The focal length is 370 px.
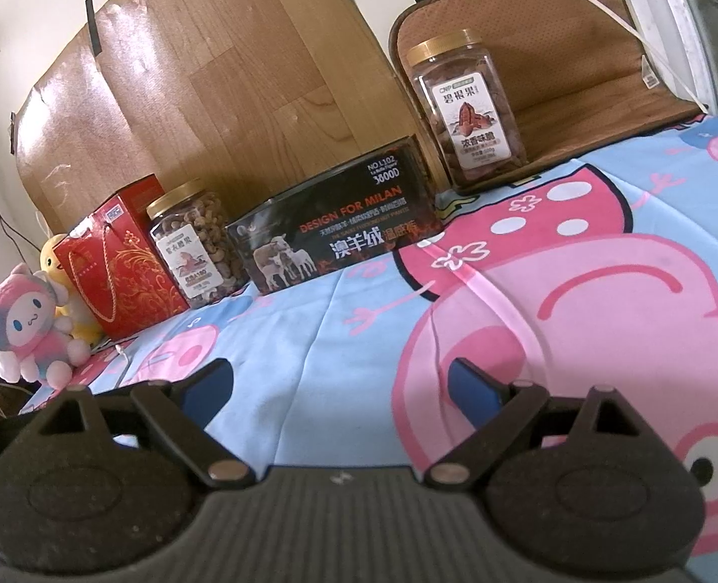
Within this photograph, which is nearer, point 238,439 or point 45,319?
point 238,439

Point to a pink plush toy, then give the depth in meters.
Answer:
(27, 334), 0.391 meters

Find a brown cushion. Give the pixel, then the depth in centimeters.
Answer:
[575,98], 38.0 centimeters

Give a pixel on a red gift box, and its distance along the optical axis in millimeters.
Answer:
[120,263], 449 millimeters

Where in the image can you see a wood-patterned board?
(223, 83)

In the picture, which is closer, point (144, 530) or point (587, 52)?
point (144, 530)

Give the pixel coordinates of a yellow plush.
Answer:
[56, 268]

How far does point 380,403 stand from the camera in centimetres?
16.7

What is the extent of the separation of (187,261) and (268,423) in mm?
308

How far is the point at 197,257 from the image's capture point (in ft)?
1.392

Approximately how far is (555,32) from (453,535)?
0.530 meters

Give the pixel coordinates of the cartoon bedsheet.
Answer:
(359, 349)

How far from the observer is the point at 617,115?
34.7 centimetres

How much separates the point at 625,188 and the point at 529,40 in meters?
0.277

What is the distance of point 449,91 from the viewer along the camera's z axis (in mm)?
330

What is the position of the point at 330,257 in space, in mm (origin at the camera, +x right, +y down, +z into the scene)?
(-26, -31, 338)

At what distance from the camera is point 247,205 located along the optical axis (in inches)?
21.02

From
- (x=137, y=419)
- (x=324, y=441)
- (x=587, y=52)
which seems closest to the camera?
(x=137, y=419)

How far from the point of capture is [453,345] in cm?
17.7

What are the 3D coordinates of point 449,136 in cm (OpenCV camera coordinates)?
(9.6, -16.0, 35.7)

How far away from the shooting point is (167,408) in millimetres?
75

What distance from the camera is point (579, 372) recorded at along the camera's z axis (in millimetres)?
126

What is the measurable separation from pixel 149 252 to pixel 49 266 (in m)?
0.256
